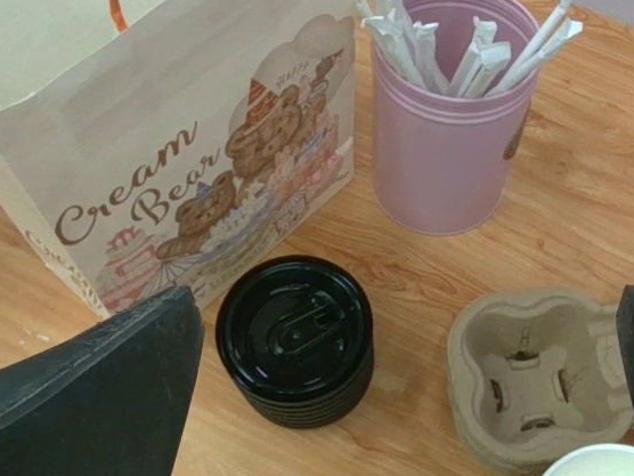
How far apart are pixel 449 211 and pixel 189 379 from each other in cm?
39.8

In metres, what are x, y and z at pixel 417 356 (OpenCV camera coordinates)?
(0.071, 0.082, 0.509)

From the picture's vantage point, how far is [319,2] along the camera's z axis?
390mm

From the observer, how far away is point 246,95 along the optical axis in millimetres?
391

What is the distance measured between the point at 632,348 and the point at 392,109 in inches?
13.25

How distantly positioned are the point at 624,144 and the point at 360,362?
0.321 metres

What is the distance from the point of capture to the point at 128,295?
0.442m

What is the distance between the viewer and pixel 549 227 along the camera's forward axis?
55.2 cm

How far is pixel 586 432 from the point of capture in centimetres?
43.8

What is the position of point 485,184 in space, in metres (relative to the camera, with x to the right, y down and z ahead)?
(0.119, -0.038, 0.506)

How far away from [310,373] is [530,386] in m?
0.145

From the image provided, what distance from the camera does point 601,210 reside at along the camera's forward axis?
1.824 feet

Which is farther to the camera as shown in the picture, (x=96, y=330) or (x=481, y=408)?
(x=481, y=408)

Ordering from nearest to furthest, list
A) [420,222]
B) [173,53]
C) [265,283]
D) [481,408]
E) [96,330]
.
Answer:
1. [96,330]
2. [173,53]
3. [481,408]
4. [265,283]
5. [420,222]

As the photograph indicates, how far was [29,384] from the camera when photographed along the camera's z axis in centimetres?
10.1

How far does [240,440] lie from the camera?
0.490 meters

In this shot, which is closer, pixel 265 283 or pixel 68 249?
pixel 68 249

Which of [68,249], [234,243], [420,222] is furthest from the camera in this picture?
[420,222]

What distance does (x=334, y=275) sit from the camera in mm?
446

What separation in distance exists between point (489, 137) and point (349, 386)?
0.175 m

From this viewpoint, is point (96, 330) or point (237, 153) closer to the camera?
point (96, 330)

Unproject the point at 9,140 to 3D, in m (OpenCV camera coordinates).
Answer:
(-0.116, -0.037, 0.297)

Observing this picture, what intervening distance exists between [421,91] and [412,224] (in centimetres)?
15.3
